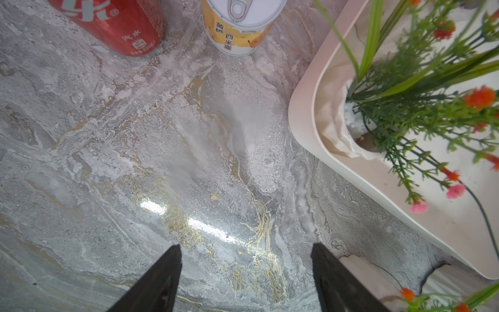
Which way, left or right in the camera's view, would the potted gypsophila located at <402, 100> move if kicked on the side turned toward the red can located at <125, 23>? Right
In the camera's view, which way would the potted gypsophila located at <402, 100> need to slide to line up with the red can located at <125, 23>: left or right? Left
